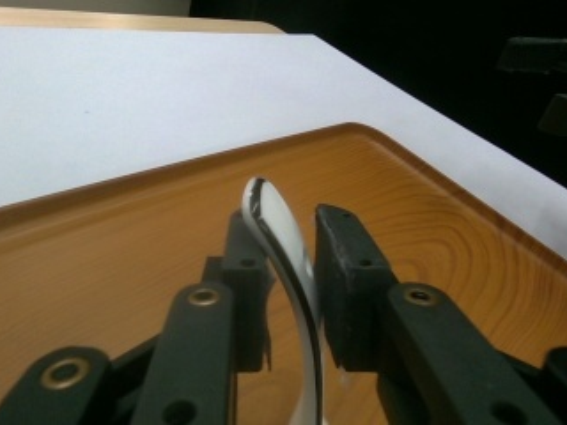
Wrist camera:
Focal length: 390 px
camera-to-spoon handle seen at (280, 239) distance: 0.082 m.
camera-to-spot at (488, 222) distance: 0.347 m.
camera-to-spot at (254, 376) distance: 0.168 m.
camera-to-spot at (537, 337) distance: 0.258 m.
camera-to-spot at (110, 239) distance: 0.192 m.
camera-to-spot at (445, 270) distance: 0.277 m.
